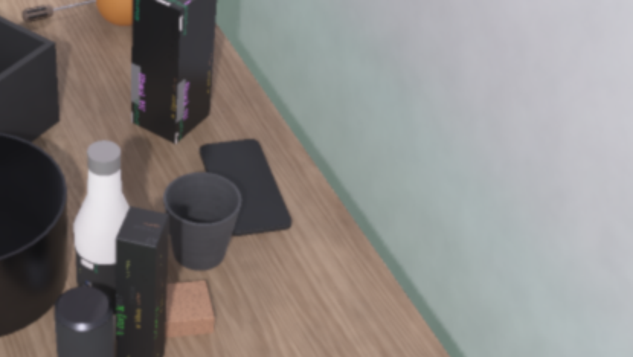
depth to the point at 316,57:
1.67 m
Euclidean the cup at 203,208–the point at 313,232:
0.13 m
depth to the cup at 203,208:
1.22 m
the point at 138,122 z-depth:
1.36 m
camera depth of the point at 179,189:
1.19 m
the point at 526,0 camera distance:
1.18 m
